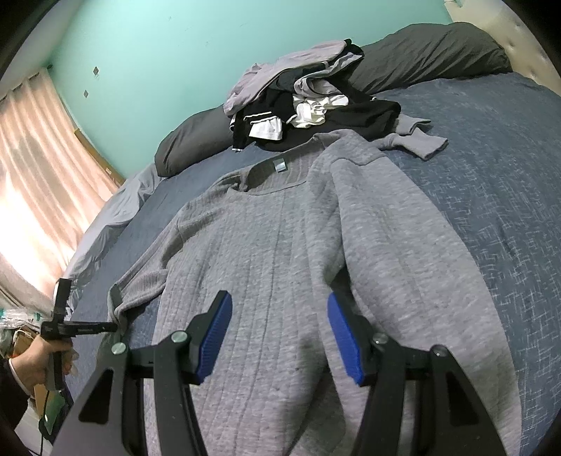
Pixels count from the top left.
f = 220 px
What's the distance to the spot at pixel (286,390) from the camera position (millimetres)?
133 millimetres.
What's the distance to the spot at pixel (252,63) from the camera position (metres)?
0.830 metres.
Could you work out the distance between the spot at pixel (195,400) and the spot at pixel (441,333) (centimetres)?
21.8 centimetres.
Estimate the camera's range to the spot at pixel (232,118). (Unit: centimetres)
74.1 centimetres.
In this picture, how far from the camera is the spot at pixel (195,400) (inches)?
6.2 inches.
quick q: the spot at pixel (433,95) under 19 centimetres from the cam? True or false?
False.
